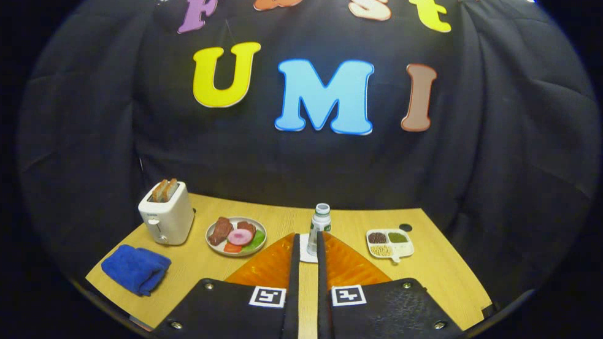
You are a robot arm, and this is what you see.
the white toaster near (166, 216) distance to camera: 18.6 inches
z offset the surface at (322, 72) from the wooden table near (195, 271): 8.8 inches
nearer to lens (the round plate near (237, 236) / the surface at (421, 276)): The surface at (421, 276)
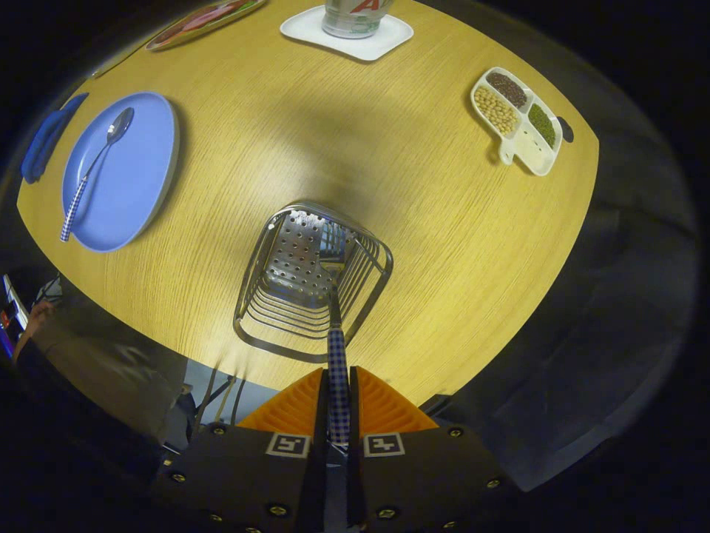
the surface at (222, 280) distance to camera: 8.7 inches
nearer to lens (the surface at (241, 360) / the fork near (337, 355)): The fork near (337, 355)
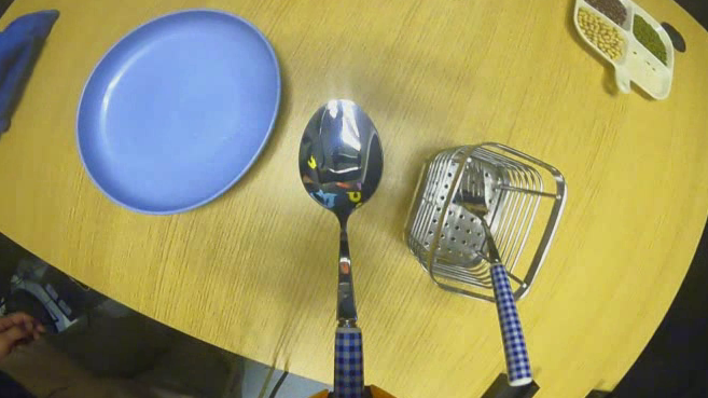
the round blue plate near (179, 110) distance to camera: 11.1 inches
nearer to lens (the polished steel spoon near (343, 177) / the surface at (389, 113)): The polished steel spoon near (343, 177)
